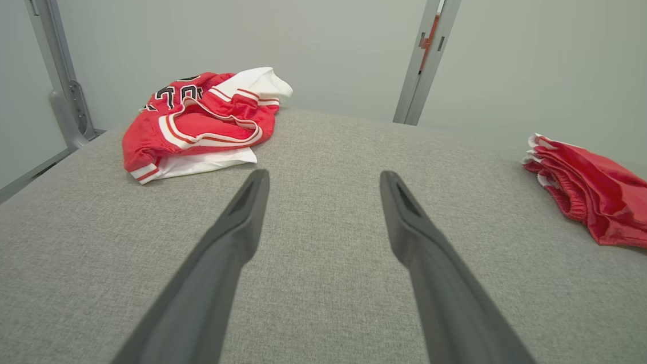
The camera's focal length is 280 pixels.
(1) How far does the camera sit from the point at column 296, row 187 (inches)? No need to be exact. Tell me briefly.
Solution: I'd estimate 12 in.
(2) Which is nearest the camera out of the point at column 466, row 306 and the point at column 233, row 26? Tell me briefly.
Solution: The point at column 466, row 306 is closest.
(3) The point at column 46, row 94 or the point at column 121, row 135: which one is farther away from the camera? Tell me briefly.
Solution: The point at column 46, row 94 is more distant.
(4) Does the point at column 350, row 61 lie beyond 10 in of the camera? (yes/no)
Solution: Yes
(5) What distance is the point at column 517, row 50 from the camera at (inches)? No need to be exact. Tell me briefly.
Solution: I'd say 28 in.
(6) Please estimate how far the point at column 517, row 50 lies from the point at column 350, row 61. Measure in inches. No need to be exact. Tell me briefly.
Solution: Close to 17 in.
